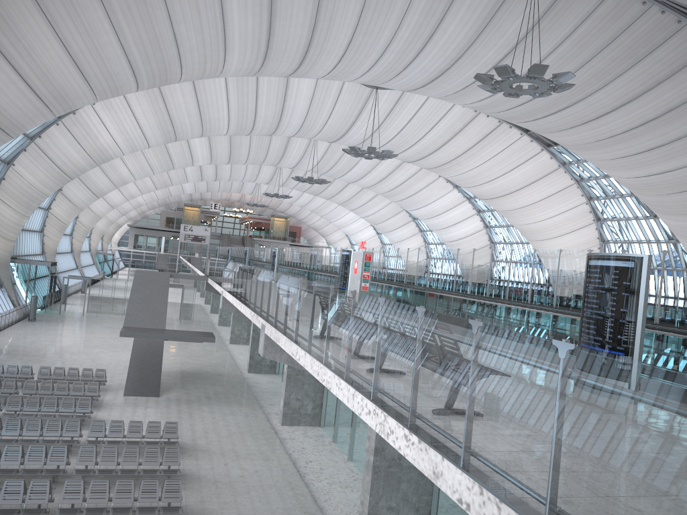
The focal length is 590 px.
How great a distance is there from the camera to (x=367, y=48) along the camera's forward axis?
95.4 ft

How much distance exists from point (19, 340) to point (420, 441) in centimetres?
3537

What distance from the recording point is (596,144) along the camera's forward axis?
36.6 m

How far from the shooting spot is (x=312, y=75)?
1297 inches

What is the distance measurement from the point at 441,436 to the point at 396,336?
4.15ft

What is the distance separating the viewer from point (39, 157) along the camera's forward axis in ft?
133

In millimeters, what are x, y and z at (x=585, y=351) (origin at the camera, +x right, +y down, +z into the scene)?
(1267, 494, 3116)

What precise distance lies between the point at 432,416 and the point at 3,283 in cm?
4560

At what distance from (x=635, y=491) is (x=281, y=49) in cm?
2831

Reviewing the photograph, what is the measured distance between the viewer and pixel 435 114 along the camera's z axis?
4551 centimetres

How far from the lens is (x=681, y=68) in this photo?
29.3m

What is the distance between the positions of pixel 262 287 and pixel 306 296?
4330mm

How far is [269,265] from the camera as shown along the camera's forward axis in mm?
41147

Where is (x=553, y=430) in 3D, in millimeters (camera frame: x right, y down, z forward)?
(1162, 961, 3298)

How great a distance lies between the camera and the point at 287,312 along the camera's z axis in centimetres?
1052

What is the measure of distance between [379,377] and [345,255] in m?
13.7

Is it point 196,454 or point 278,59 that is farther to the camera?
point 278,59

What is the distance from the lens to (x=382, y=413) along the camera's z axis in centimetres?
577

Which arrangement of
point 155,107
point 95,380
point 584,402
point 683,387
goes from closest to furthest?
point 683,387
point 584,402
point 95,380
point 155,107

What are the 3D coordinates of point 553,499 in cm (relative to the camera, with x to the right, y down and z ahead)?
(114, 132, 324)

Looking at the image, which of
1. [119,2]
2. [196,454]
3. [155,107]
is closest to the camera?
[196,454]

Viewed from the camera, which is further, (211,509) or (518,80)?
(518,80)

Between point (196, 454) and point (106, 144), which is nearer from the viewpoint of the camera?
point (196, 454)
